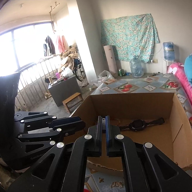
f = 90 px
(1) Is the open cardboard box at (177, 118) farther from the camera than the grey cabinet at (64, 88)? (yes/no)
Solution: no
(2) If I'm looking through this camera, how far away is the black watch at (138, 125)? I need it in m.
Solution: 0.229 m
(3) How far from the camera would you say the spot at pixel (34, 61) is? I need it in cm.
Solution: 168.4 cm
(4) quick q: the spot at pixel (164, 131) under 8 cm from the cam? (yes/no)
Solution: no
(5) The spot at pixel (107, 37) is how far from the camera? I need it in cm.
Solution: 178.8 cm
